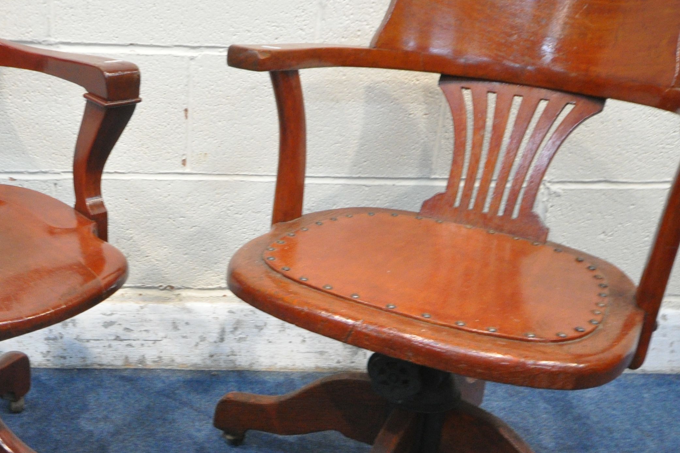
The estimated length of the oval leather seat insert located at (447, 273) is 0.384 m.
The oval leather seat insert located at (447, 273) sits 1.052 m from the camera.
